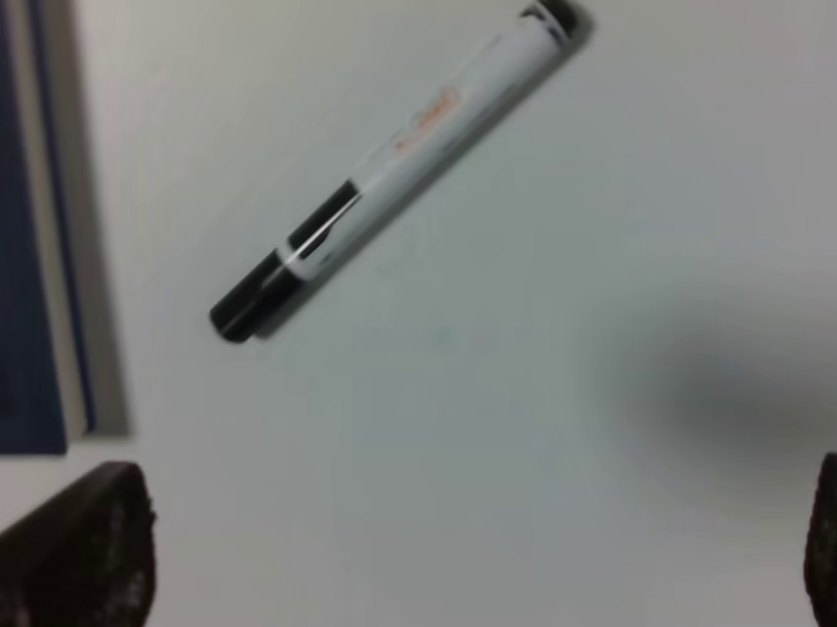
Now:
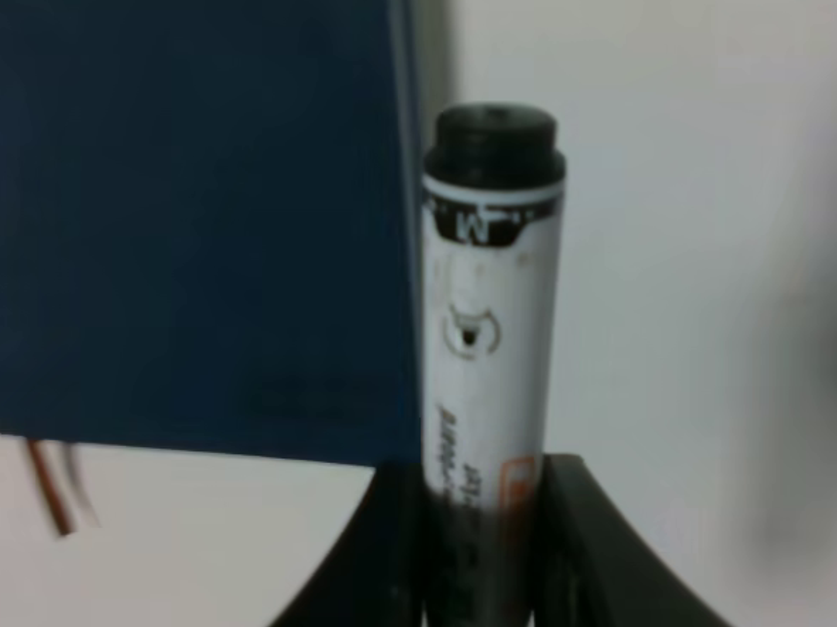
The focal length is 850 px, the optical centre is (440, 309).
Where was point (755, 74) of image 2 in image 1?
[309, 85]
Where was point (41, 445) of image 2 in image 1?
out of view
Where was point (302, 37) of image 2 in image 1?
out of view
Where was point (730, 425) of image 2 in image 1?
[344, 392]
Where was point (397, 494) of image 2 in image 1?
on the gripper
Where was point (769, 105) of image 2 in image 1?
[325, 110]
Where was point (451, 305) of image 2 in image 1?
moved
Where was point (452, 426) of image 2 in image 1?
moved
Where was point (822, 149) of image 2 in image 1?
[370, 144]
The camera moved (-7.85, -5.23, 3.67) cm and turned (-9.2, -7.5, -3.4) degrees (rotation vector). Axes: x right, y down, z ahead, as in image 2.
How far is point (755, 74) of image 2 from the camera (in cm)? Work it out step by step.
In image 1: (309, 85)
Lens distortion: small
With the camera's turn undone = (309, 85) rotated by (9.2, 7.5, 3.4) degrees = (435, -70)
Shift in x = 435 − 755 = -320 px
Pixels from centre = 435 − 440 = -5 px
Depth = (focal length × move right − pixels from centre × move ahead) ÷ shift = (850 × (-7.85) − (-5) × 3.67) ÷ (-320) = (-6672.5 − (-18.35)) ÷ (-320) = -6654.15 ÷ (-320) = 20.8 cm
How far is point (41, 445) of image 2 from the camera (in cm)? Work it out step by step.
In image 1: out of view, so can't triangulate
Depth by eye ≈ 30.0 cm
